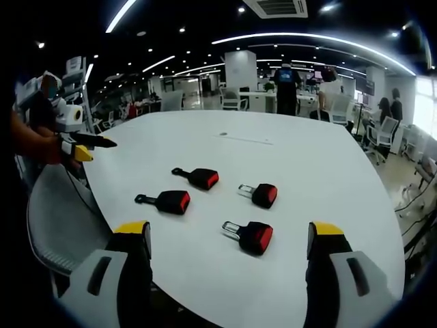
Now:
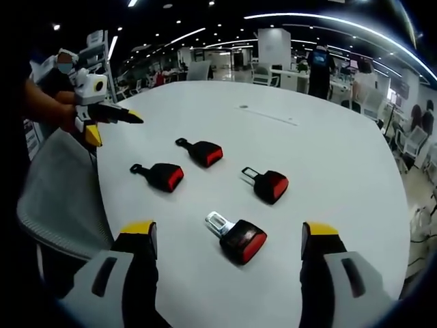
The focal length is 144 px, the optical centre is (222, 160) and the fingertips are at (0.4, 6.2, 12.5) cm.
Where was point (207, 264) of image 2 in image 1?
[230, 262]
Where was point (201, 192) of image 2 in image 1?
[209, 210]
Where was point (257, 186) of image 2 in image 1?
[254, 197]
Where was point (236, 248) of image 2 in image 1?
[254, 241]
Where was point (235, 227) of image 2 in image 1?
[248, 227]
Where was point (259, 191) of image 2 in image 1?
[256, 201]
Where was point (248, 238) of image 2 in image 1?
[261, 233]
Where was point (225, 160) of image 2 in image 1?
[221, 183]
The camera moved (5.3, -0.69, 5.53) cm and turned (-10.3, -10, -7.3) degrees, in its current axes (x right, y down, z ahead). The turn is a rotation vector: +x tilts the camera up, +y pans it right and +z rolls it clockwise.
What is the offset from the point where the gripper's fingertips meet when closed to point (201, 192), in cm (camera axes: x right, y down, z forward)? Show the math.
Same point in image 1: (209, 210)
Lens distortion: small
Without the rotation = (209, 210) rotated by (10.3, 10, 7.3) degrees = (230, 182)
Disparity in x = 230 − 201 = 29 px
Pixels from centre = 230 − 222 = 8 px
Depth = (focal length × move right − pixels from centre × move ahead) / disparity = (144 × 5.3 − 8 × 5.53) / 29 = (763.2 − 44.24) / 29 = 718.96 / 29 = 24.8 cm
Right of the camera ≈ -3.8 cm
Down from the camera ≈ 5.6 cm
Offset = (right, down, depth) − fingertips = (-3.8, 5.6, 24.8) − (0.4, 6.2, 12.5) = (-4.2, -0.6, 12.3) cm
If I closed now, would that point be between the fingertips? no
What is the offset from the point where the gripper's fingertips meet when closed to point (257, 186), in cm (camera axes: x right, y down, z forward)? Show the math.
Same point in image 1: (254, 197)
Lens distortion: small
Without the rotation = (254, 197) rotated by (10.3, 10, 7.3) degrees = (277, 177)
Disparity in x = 277 − 257 = 20 px
Pixels from centre = 277 − 222 = 55 px
Depth = (focal length × move right − pixels from centre × move ahead) / disparity = (144 × 5.3 − 55 × 5.53) / 20 = (763.2 − 304.15) / 20 = 459.05 / 20 = 23.0 cm
Right of the camera ≈ 5.8 cm
Down from the camera ≈ 4.3 cm
Offset = (right, down, depth) − fingertips = (5.8, 4.3, 23.0) − (0.4, 6.2, 12.5) = (5.4, -1.9, 10.5) cm
If I closed now, would that point be between the fingertips? no
